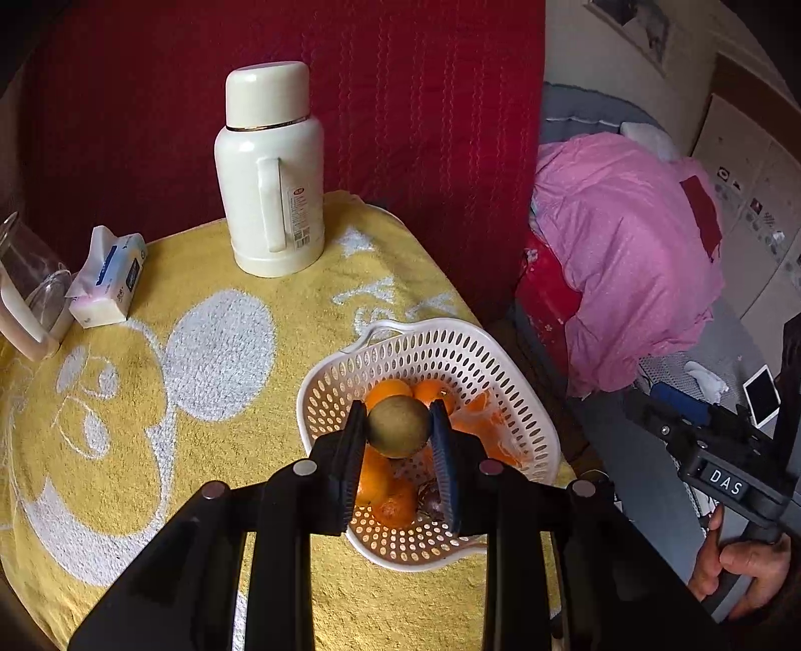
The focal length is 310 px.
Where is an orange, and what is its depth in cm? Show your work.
Location: (432, 389)
Edges: (414, 386), (455, 400)
Size in pixels = sqrt((455 - 414)^2 + (400 - 386)^2) = 43 px
Actual size ≈ 3.7 cm
Distance from the camera = focal length * actual size / size in pixels = 310 * 3.7 / 43 = 26.7 cm
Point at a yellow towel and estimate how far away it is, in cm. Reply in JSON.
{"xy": [179, 396], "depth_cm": 24.1}
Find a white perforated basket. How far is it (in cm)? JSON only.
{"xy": [454, 351], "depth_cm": 27.0}
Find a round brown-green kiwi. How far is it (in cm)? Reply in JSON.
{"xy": [399, 423], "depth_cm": 10.6}
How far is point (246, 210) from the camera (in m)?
0.273
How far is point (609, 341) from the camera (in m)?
0.823
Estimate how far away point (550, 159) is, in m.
1.039
